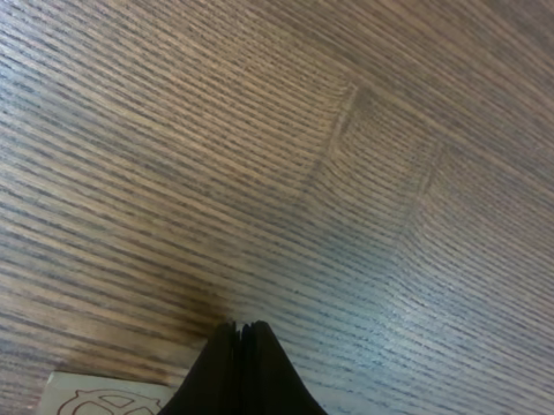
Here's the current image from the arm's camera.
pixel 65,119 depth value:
0.085 metres
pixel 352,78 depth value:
0.115 metres
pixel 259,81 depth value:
0.103 metres
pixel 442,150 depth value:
0.129 metres
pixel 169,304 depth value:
0.097 metres
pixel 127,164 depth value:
0.091 metres
